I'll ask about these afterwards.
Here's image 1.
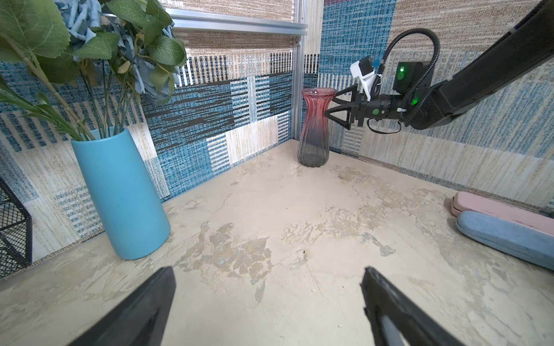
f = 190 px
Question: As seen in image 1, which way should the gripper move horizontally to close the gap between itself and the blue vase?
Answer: left

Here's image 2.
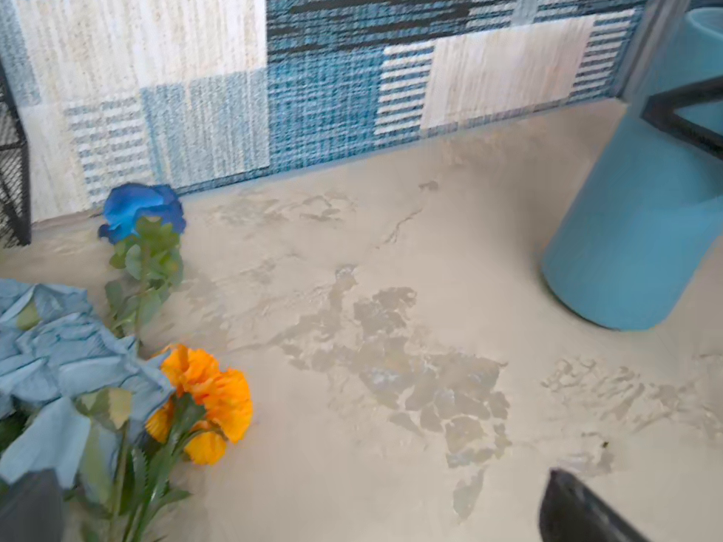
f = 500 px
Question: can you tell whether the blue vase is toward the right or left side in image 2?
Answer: right

